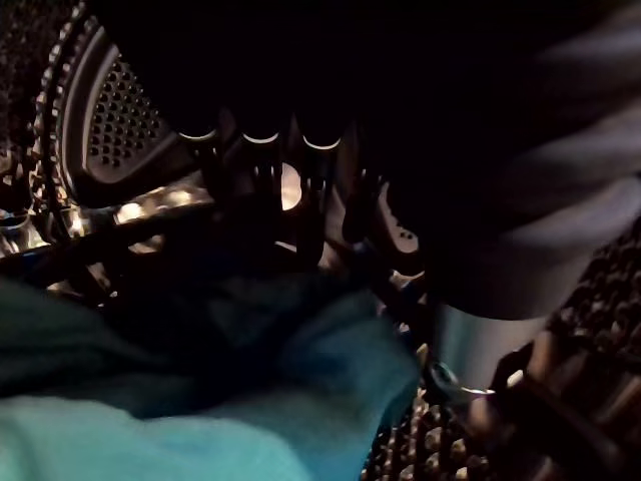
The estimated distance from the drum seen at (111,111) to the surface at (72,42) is 8 centimeters.
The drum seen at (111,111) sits 40 centimeters from the camera.
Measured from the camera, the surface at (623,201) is 8 centimeters away.
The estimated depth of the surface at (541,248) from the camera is 9 centimeters.
